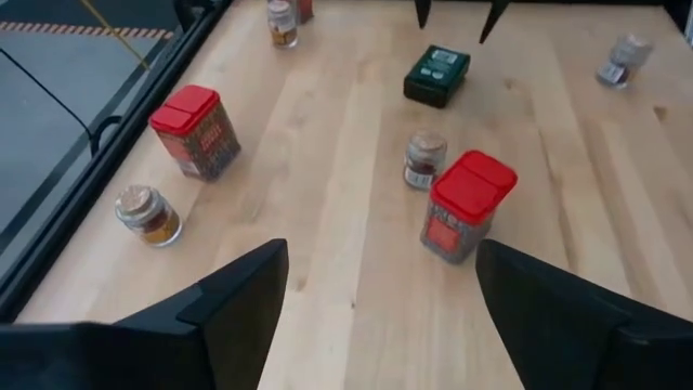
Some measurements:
Query: Give me the range from the camera to the spot at <349, 185>. Report lengths in inches.
Result: 14.9
Query: Ranking the spot at <645, 127> and the spot at <76, 40> by distance from the camera, which comes out farther?
Result: spot at <76, 40>
Query: How far are the spot at <41, 186> and the spot at <286, 184> from each other (inches)?
Result: 67.3
Query: Note to self: check how much farther the spot at <41, 186> is from the camera than the spot at <286, 184>. Report lengths in inches.
Result: 44.7
Query: Can you estimate how far the spot at <272, 198> is from the spot at <349, 185> (inches)?
Result: 3.3
Query: the depth at the spot at <272, 198> (inches)?
Result: 14.8
Query: Is distance camera to the spot at <142, 60> smaller than 100 in? Answer yes or no.
Result: yes
Query: How far are the spot at <645, 127> and the spot at <142, 60> from each other (inches)?
Result: 92.3
